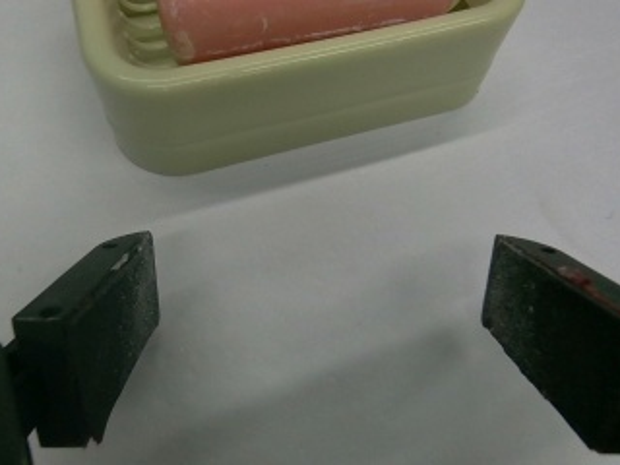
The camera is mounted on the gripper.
<question>What's the distance to the soap at 295,24 from the camera position? [centimeters] Round it.</question>
<answer>10 cm</answer>
<question>What's the distance to pixel 326,363 from the camera position? [centimeters] Round it.</question>
<answer>10 cm</answer>
<question>What's the distance to pixel 59,206 from the camera position? [centimeters] Round it.</question>
<answer>11 cm</answer>
<question>What's the distance to pixel 243,425 from the camera position? [centimeters] Round it.</question>
<answer>10 cm</answer>
